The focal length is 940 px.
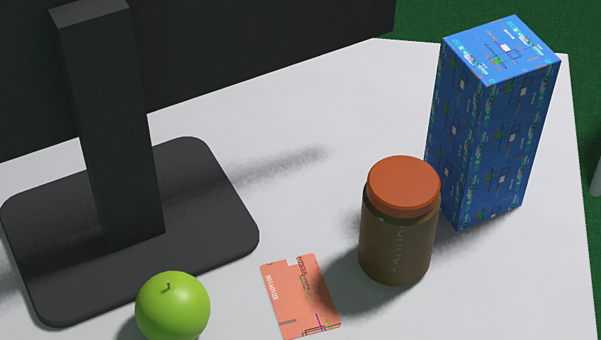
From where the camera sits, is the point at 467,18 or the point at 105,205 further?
the point at 467,18

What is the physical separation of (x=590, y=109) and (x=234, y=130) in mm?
1480

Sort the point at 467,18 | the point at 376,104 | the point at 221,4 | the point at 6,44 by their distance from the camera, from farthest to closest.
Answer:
the point at 467,18 → the point at 376,104 → the point at 221,4 → the point at 6,44

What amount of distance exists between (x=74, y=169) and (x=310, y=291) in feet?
0.935

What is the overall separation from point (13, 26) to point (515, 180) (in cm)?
47.9

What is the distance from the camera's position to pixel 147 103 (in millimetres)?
813

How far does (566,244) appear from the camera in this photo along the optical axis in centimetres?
90.8

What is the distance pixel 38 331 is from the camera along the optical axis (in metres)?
0.838

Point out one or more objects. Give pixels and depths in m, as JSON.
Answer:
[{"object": "box", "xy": [488, 117], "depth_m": 0.807}, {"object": "monitor", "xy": [106, 105], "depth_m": 0.757}]

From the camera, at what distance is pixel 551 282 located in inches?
34.52

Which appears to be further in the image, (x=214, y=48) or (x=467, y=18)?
(x=467, y=18)

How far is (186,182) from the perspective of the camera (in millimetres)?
945

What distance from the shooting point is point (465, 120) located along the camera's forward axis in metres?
0.826

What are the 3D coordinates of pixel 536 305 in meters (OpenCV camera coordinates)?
(0.216, 0.124, 0.860)

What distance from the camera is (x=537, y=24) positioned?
2.486 meters

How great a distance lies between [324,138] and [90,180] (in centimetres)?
27.3

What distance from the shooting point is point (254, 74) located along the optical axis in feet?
2.790

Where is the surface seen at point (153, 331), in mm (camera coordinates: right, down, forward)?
(-124, 136, 794)
